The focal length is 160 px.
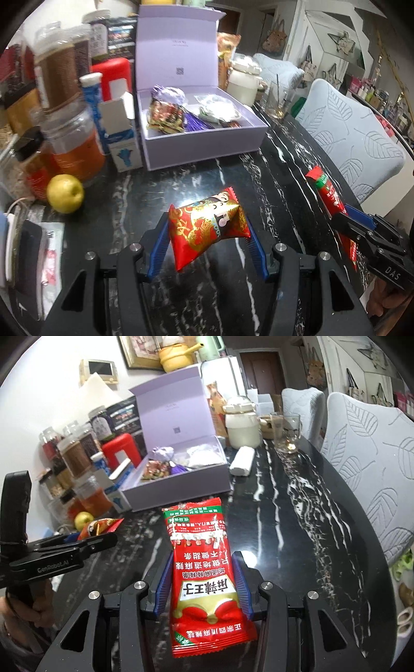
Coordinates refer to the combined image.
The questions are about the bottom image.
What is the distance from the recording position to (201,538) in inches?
5.03

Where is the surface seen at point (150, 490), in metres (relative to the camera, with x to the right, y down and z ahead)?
(-0.106, -0.045, 0.304)

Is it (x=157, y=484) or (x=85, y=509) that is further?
(x=85, y=509)

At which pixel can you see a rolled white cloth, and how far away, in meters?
(242, 462), 0.347 meters

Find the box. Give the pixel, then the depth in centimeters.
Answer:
(181,488), 30.4 centimeters

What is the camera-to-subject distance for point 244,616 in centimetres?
8.5

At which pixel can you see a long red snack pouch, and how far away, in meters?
[204, 574], 0.108 meters

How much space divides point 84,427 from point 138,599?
0.43 meters

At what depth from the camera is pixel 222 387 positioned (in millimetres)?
833

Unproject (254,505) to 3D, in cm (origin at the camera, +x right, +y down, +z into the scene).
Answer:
(8.6, -1.1, 26.0)

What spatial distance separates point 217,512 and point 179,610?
3.57 inches

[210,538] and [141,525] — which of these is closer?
[210,538]

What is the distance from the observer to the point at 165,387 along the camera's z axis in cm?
38.8

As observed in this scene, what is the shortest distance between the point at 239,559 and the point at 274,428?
0.40 m

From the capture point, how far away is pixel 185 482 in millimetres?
295

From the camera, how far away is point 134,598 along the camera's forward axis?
0.215ft

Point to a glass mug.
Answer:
(287, 434)

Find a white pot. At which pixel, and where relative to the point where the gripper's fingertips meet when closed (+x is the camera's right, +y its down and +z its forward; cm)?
(242,426), offset (10.5, -27.1, 25.4)

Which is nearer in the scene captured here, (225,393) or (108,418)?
(108,418)

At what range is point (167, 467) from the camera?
38.2 cm

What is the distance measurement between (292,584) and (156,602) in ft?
0.50

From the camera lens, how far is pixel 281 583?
0.507ft
